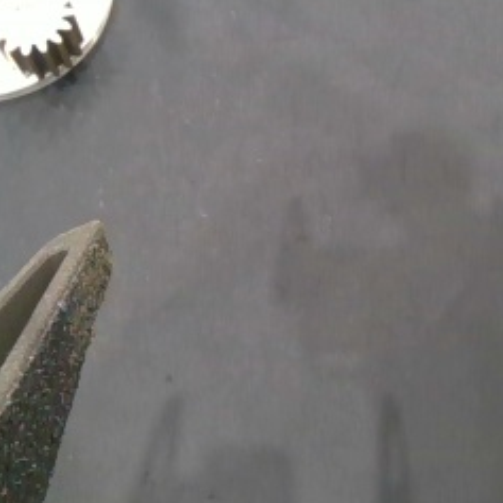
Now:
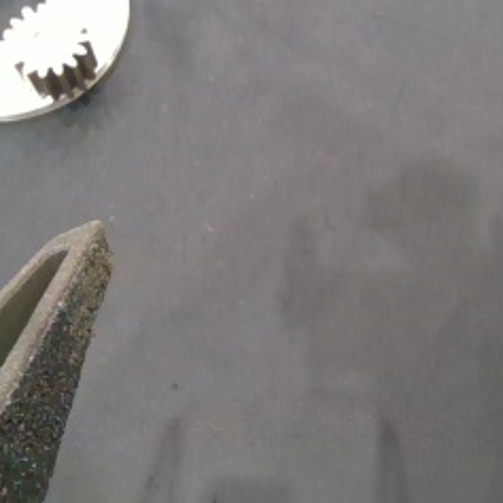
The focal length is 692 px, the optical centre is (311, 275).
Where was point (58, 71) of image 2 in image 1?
[42, 48]
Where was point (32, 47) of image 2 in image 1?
[14, 23]
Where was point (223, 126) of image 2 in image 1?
[216, 106]
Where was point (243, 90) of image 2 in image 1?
[235, 67]
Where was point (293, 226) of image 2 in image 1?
[290, 210]
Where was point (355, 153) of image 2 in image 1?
[353, 134]
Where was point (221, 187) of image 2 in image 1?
[214, 171]
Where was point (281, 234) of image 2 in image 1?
[277, 219]
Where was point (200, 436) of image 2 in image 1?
[196, 429]
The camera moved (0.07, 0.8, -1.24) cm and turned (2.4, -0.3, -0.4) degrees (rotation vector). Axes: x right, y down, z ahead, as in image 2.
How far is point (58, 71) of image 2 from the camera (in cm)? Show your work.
Match in image 1: (42, 48)
Lens distortion: small
Without the rotation = (42, 48) rotated by (-2.4, 0.3, 0.4) degrees = (51, 78)
Shift in x = 51 - 58 = -7 px, too small to triangulate
Depth by eye ≈ 35.1 cm
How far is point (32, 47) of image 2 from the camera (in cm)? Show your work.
Match in image 1: (14, 23)
Lens distortion: small
Without the rotation = (14, 23) rotated by (-2.4, 0.3, 0.4) degrees = (24, 54)
Shift in x = 24 - 32 = -8 px, too small to triangulate
Depth by eye ≈ 35.1 cm
